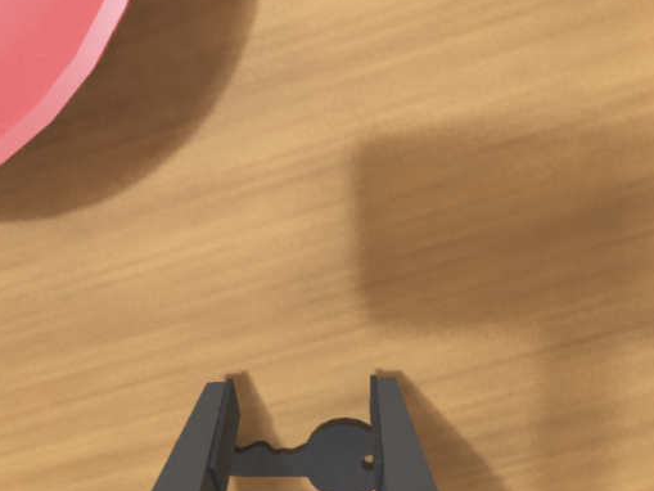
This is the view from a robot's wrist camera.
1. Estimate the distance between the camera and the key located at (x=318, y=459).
From the look of it, the key located at (x=318, y=459) is 4.7 inches from the camera.
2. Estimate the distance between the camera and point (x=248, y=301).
From the look of it, point (x=248, y=301) is 4.5 inches from the camera.
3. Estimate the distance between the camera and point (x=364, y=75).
From the look of it, point (x=364, y=75) is 4.0 inches from the camera.
